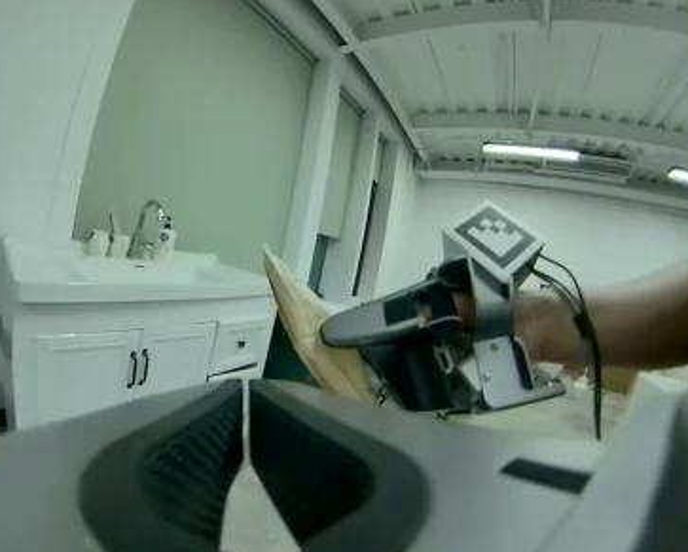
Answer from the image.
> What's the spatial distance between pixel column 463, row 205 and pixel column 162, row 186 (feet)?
15.1
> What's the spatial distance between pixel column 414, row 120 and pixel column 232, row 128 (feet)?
9.6
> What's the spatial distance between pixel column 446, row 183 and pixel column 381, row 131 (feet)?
5.9
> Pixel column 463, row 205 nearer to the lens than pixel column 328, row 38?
no
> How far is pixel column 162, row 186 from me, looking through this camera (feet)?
3.7
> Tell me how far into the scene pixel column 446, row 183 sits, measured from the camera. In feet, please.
15.6
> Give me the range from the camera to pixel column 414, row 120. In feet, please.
11.8
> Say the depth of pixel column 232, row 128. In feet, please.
4.8
